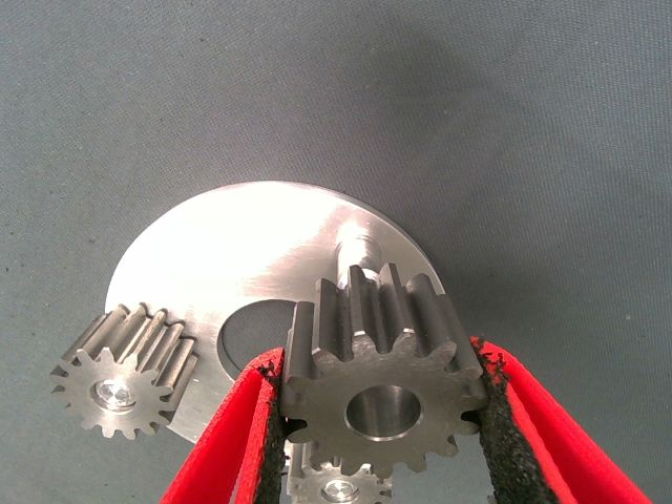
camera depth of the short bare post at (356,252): 0.134 m
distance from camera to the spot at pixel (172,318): 0.152 m
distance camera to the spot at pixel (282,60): 0.123 m
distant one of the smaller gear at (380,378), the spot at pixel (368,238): the spot at pixel (368,238)
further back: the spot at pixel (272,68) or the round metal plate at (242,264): the round metal plate at (242,264)
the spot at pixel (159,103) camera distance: 0.127 m
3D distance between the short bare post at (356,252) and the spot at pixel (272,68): 0.063 m
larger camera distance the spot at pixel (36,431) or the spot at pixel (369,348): the spot at pixel (36,431)
